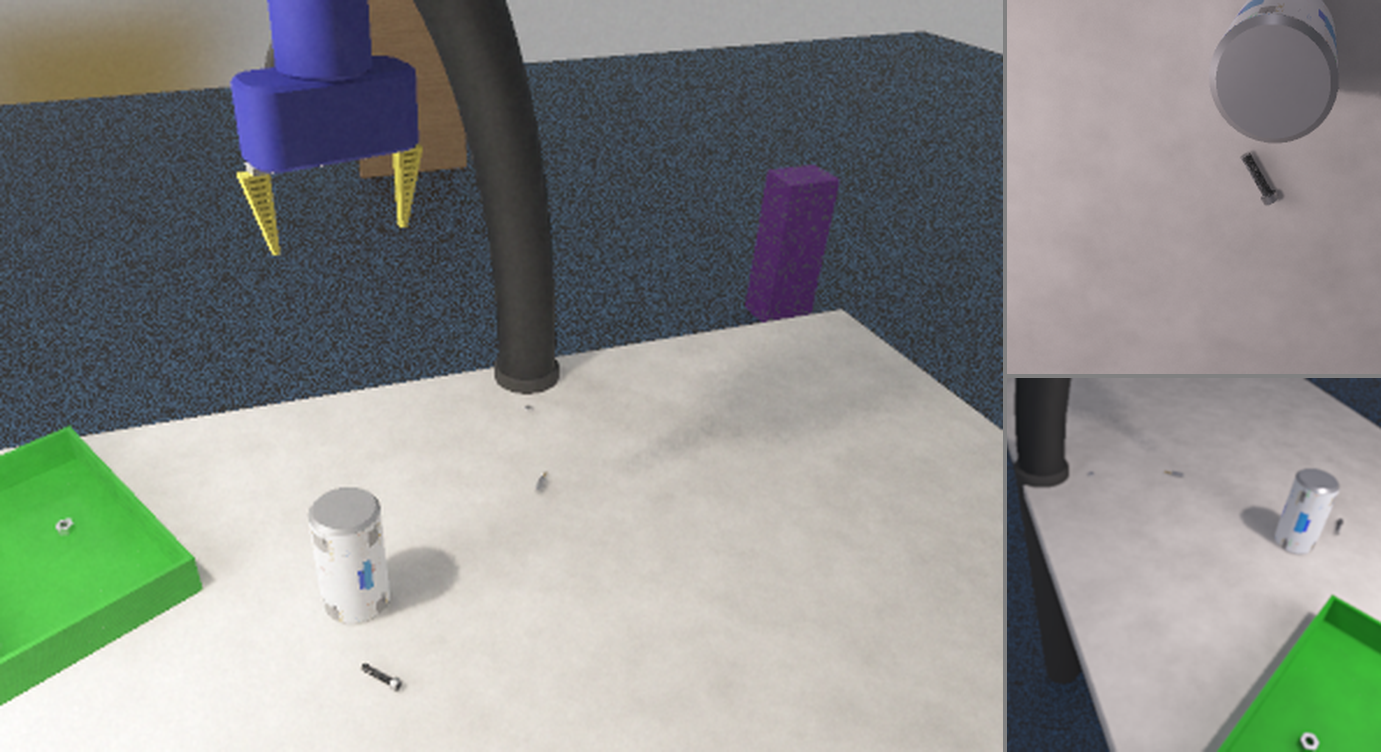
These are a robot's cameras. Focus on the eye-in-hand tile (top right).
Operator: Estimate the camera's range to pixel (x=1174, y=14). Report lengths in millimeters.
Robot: 464 mm.
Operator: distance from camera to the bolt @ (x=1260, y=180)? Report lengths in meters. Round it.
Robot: 0.49 m.
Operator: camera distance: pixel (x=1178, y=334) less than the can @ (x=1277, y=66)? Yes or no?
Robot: No.
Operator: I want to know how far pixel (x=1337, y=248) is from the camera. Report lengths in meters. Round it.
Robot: 0.51 m.
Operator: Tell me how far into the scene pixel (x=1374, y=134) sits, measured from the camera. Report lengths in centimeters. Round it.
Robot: 47 cm.
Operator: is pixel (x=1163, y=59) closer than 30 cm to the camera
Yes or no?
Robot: No.
